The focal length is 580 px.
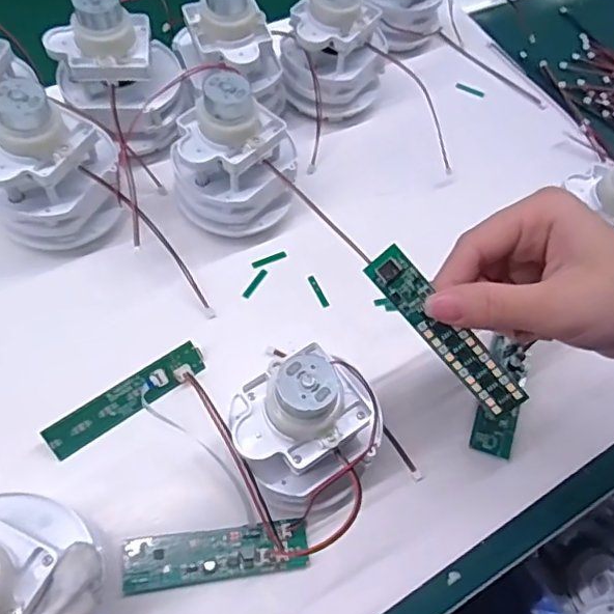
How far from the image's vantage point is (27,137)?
0.29 metres

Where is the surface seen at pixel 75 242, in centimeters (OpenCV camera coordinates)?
(-12.9, -3.6, 33.2)

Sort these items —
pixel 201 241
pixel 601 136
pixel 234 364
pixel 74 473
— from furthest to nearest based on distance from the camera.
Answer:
pixel 601 136 → pixel 201 241 → pixel 234 364 → pixel 74 473

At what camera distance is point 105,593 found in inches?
9.84

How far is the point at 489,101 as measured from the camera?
436 millimetres

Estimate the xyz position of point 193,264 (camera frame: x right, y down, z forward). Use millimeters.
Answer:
(-66, -24, 342)

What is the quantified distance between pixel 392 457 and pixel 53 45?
291 millimetres

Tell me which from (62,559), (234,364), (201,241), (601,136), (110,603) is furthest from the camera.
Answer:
(601,136)

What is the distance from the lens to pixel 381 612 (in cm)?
26.2

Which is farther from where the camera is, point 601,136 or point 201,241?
point 601,136

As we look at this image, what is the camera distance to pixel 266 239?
355mm

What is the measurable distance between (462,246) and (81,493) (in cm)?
20.7

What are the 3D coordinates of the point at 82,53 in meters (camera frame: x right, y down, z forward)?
(-0.123, -0.139, 0.332)

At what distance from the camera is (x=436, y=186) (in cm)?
39.0

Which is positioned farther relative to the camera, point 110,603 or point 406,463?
point 406,463

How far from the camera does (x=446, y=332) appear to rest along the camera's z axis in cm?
24.1

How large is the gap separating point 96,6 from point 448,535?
32.6cm

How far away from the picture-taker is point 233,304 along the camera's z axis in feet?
1.09

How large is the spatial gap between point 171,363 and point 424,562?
0.527 ft

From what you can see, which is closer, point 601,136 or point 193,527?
point 193,527

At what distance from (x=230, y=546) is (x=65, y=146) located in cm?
20.9

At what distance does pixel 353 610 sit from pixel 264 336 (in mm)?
146

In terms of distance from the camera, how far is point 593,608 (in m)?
0.56
